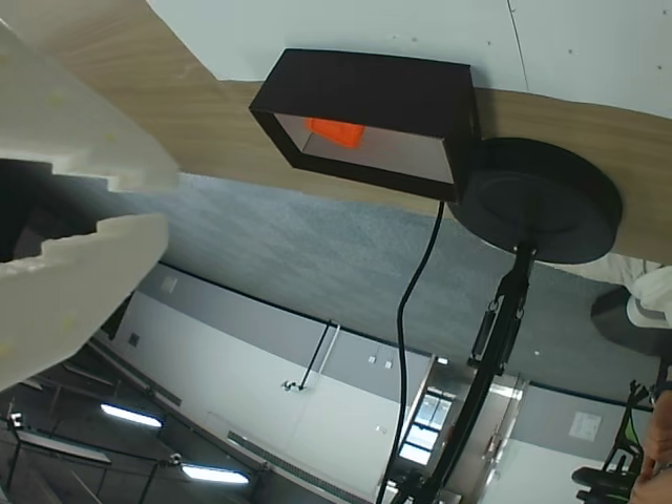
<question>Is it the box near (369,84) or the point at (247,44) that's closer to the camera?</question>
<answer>The box near (369,84)</answer>
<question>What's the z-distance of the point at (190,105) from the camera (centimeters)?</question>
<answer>About 54.0 cm</answer>
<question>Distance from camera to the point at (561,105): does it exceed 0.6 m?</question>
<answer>No</answer>
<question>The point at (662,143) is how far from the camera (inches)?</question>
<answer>About 9.9 in</answer>
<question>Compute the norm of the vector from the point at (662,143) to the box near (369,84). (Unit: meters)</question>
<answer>About 0.210 m</answer>
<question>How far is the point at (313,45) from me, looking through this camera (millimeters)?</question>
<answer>About 344 mm</answer>
